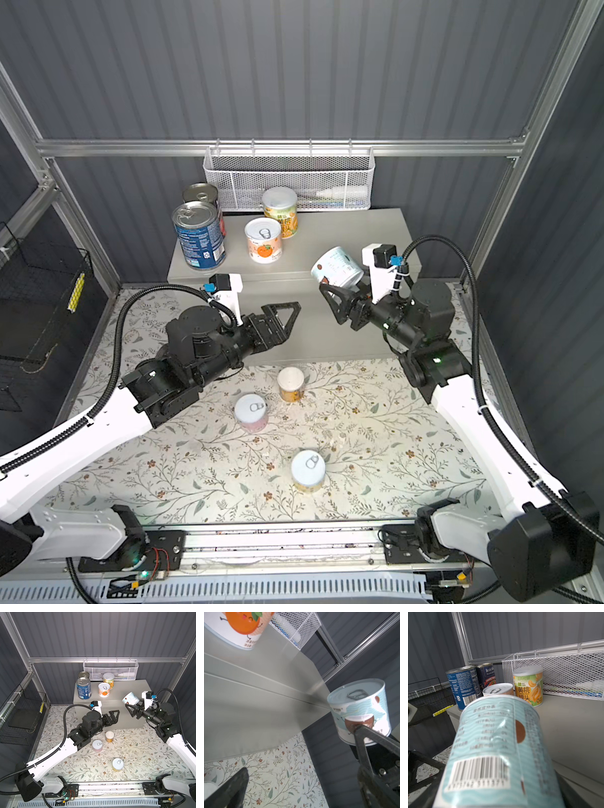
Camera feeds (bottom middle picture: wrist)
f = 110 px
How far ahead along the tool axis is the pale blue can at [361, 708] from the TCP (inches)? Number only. 2.1
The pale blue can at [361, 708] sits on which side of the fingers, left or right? right
